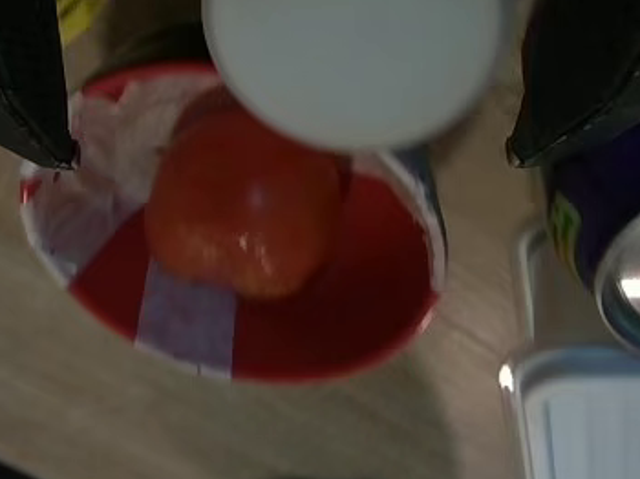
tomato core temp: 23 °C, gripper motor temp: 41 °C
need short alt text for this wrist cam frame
A gripper hovers over a shiny red tomato in a red and white container on a wood-look surface.
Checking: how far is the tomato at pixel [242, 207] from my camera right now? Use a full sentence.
The distance between the lens and the tomato at pixel [242, 207] is 236 mm.
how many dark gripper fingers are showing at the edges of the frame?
Two dark gripper fingers are showing, one on each side.
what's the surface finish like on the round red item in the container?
It's smooth and glossy, with small bright highlights.
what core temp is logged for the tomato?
23 °C
